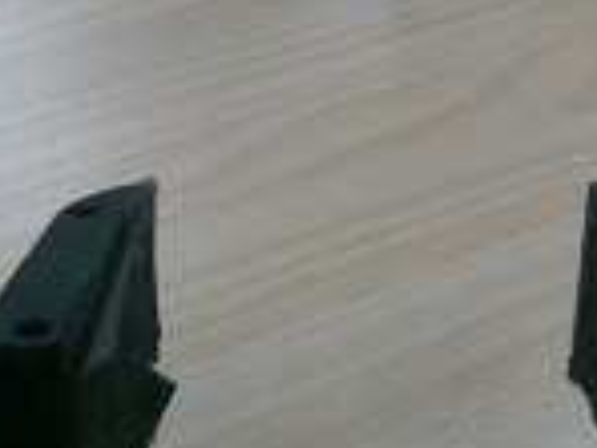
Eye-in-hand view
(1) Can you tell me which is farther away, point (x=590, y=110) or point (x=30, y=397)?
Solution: point (x=590, y=110)
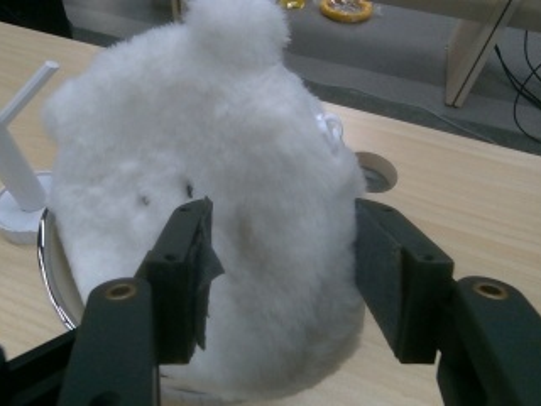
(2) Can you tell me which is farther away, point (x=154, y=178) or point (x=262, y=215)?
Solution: point (x=154, y=178)
